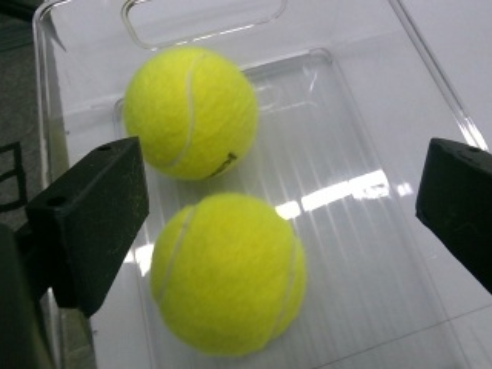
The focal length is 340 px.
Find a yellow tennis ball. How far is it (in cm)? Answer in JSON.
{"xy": [189, 102], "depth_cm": 13.9}
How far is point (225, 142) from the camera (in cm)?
14.9
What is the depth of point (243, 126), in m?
0.154
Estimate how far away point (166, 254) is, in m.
0.134
